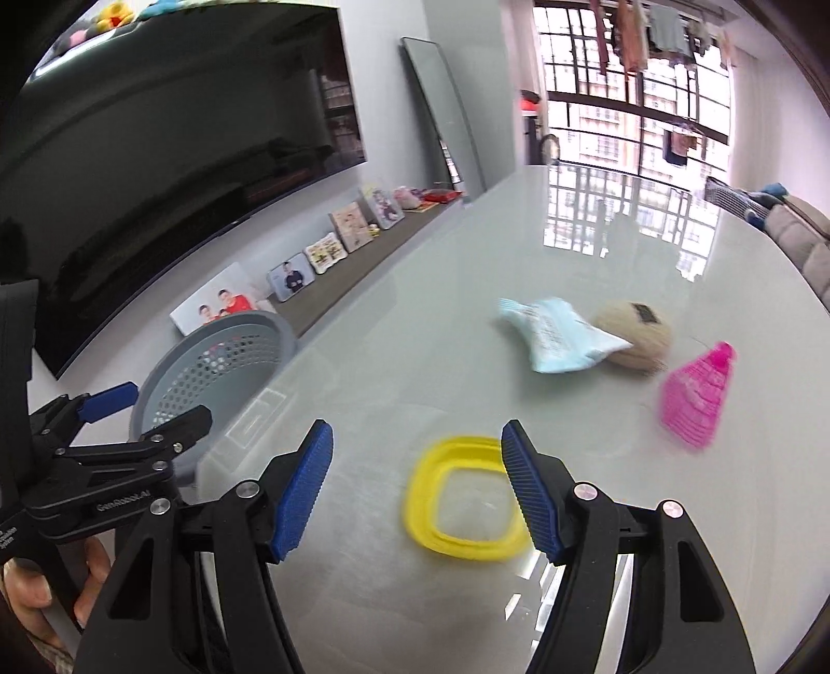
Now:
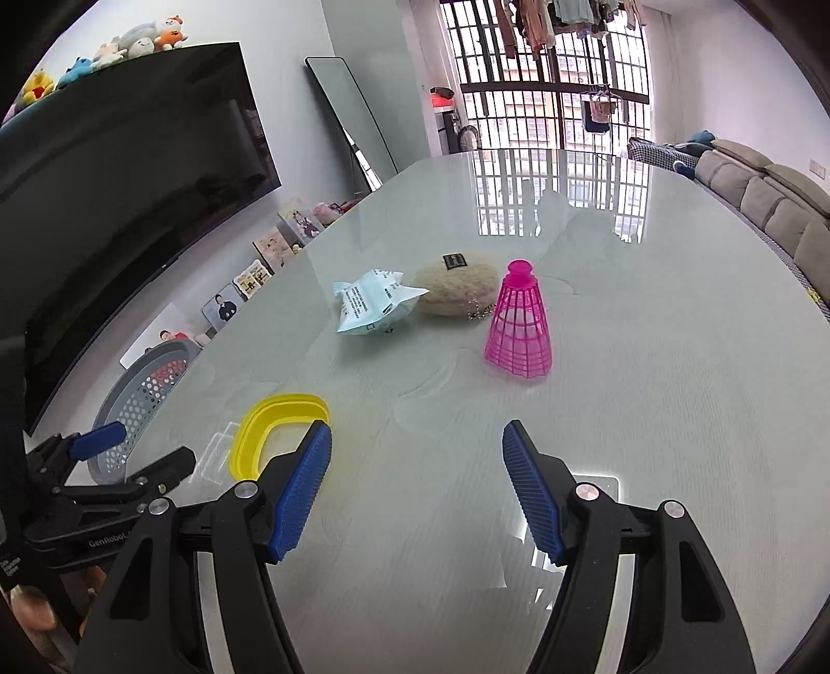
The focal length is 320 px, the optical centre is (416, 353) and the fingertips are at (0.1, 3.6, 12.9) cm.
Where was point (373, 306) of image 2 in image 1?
[573, 346]
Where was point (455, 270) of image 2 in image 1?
[648, 325]
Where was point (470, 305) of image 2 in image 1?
[652, 362]
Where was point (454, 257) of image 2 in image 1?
[645, 309]
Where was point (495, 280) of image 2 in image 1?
[672, 341]
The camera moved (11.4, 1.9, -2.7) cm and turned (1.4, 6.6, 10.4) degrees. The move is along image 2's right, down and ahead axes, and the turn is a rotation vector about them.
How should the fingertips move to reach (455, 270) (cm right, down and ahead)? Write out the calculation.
Same point in image 1: (648, 325)
Lens distortion: too large to triangulate
Depth by eye ~ 23.7 cm
Right of the camera ~ 3.0 cm
Down from the camera ~ -6.4 cm
Offset = (right, down, depth) - fingertips = (3.0, -6.4, 23.7) - (0.1, 3.6, 12.9) = (2.9, -10.0, 10.8) cm
Would the fingertips close on that exact spot? no
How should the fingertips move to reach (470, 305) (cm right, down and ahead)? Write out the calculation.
Same point in image 1: (652, 362)
Lens distortion: too large to triangulate
Depth by eye ~ 24.2 cm
Right of the camera ~ 4.1 cm
Down from the camera ~ -3.8 cm
Offset = (right, down, depth) - fingertips = (4.1, -3.8, 24.2) - (0.1, 3.6, 12.9) = (4.0, -7.4, 11.3) cm
Would the fingertips close on that exact spot? no
